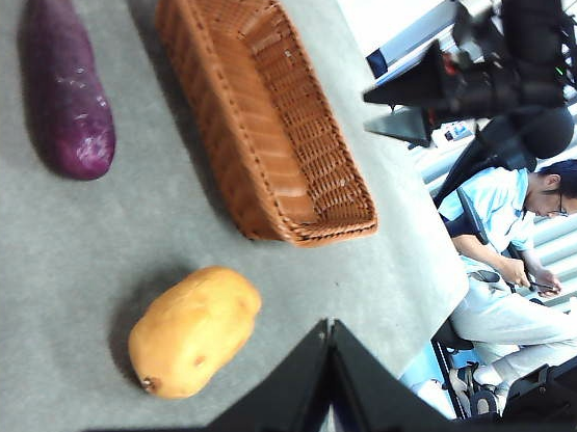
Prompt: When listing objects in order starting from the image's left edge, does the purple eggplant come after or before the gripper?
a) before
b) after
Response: a)

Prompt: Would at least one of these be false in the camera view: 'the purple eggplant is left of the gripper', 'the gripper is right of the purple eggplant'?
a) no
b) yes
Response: a)

